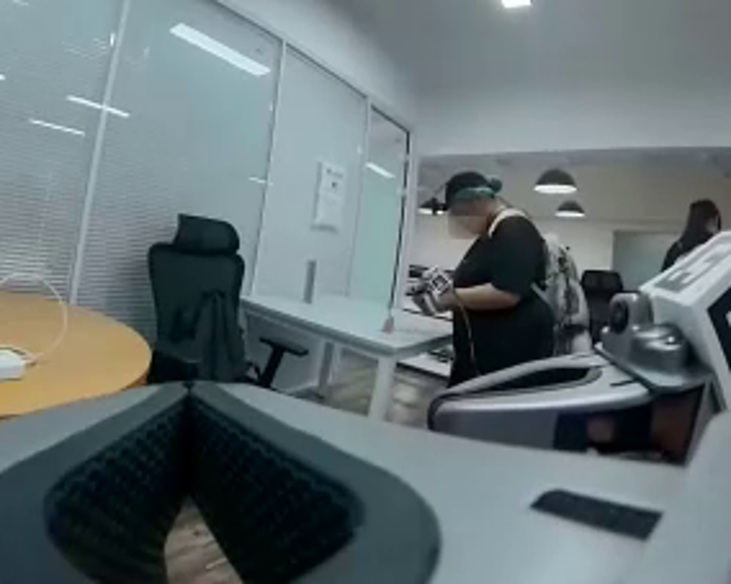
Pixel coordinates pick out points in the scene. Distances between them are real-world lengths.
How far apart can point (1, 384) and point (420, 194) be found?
4382 mm

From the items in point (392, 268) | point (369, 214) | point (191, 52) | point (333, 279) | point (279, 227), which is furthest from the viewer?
point (392, 268)

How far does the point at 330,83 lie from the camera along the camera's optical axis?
2621 mm

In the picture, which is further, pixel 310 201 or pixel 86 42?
pixel 310 201

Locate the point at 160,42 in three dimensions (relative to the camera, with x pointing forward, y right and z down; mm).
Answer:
(1388, -875, -1172)

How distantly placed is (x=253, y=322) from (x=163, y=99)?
4.346ft

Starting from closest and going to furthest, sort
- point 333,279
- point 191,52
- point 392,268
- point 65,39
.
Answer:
point 65,39
point 191,52
point 333,279
point 392,268

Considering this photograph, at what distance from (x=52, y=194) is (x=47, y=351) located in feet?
2.738

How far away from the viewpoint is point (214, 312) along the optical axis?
1.518m

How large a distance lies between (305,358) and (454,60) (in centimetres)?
329.2

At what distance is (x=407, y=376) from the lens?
4.184 meters

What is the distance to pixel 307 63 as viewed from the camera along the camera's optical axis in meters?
2.359

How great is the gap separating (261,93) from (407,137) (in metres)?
2.173

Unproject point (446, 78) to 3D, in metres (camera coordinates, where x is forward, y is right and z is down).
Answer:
(3.862, 0.970, -2.107)

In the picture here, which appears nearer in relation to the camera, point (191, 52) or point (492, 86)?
point (191, 52)

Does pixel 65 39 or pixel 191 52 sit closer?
pixel 65 39

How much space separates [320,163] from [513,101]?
217.5 centimetres

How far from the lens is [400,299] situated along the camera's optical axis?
13.352ft

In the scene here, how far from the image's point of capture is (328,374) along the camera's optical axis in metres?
2.934

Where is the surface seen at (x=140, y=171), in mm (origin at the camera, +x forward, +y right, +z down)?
(1448, -963, -520)

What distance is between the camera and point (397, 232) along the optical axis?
3891 mm

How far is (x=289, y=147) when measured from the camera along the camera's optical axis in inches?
90.99

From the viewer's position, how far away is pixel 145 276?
158.9cm
